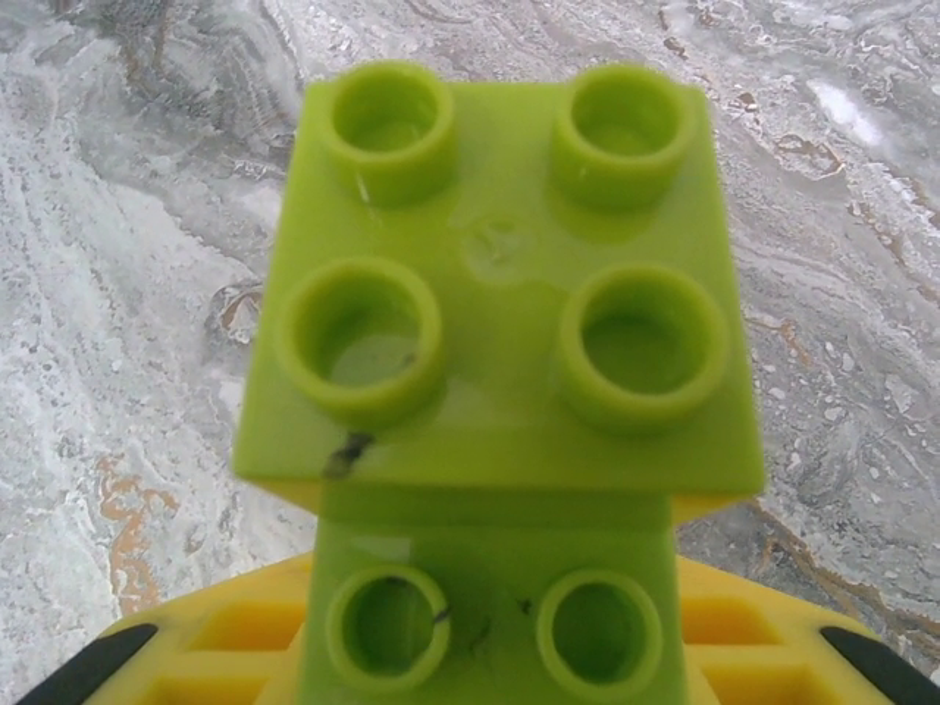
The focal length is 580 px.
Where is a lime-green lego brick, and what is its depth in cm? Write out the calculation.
Location: (409, 595)
Endpoints: (310, 602), (677, 602)
Size in the image = 677 − 310 = 367 px
True size ≈ 3.1 cm
Distance from the camera = focal length × true size ÷ size in the image = 580 × 3.1 ÷ 367 = 4.9 cm
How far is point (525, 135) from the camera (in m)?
0.04
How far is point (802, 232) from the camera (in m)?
0.18
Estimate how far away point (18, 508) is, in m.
0.15
